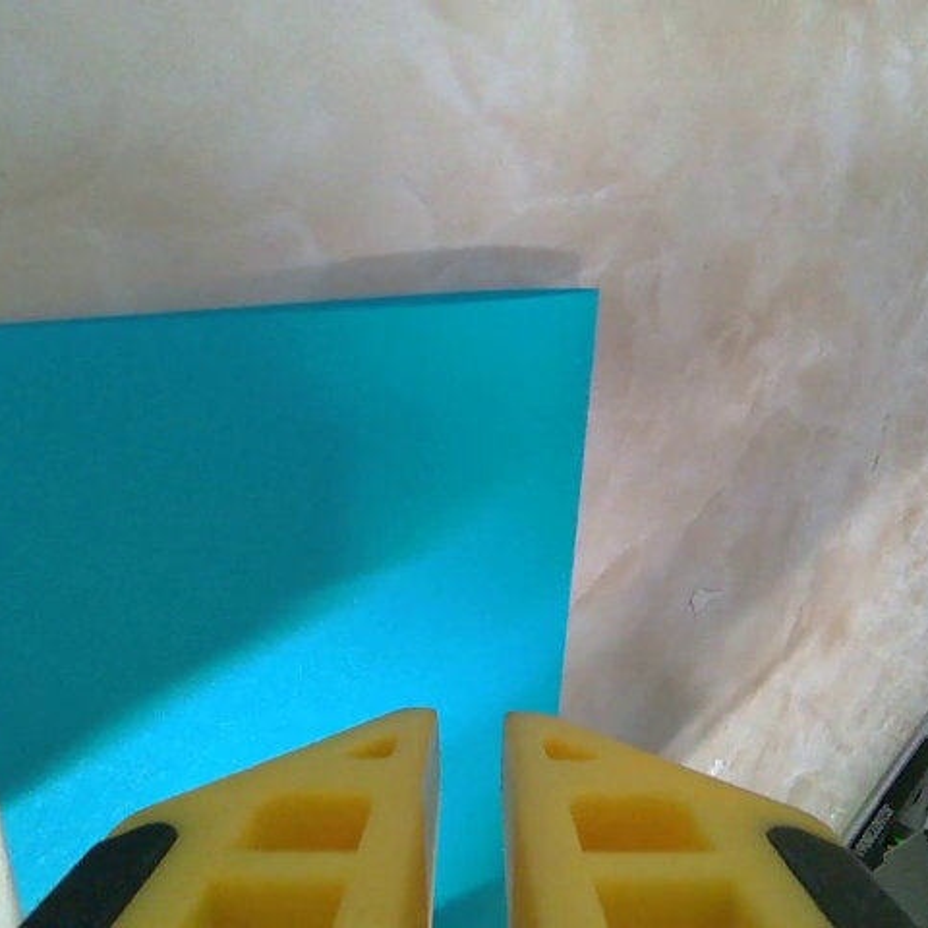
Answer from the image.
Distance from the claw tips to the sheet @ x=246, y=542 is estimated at 39 mm.
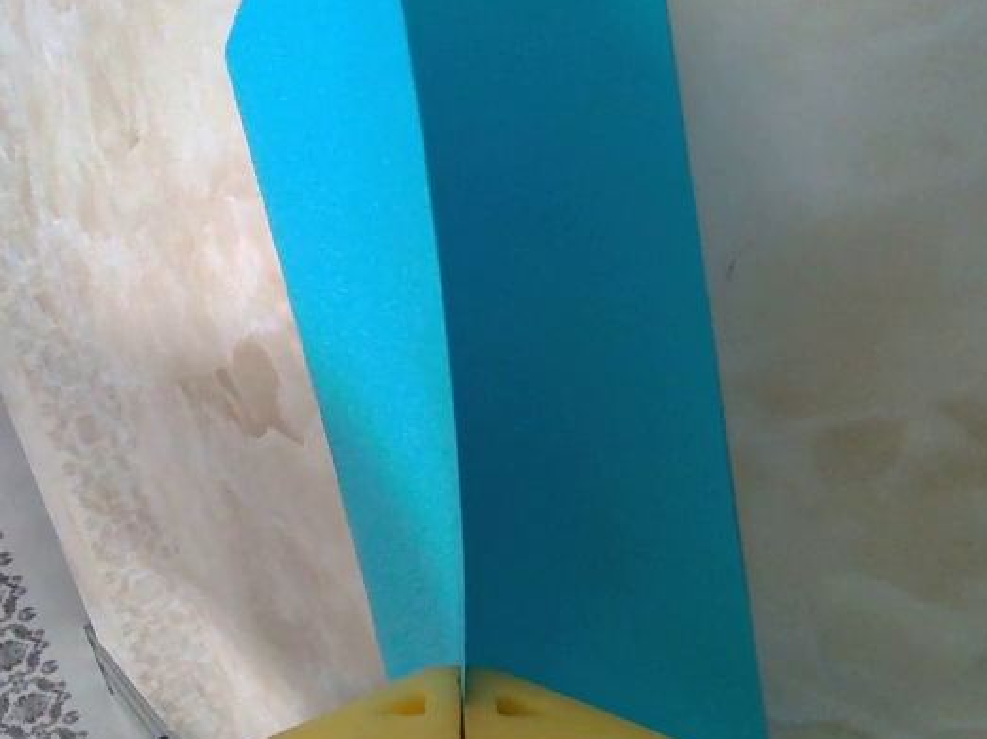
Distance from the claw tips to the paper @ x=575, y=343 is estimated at 48 mm.
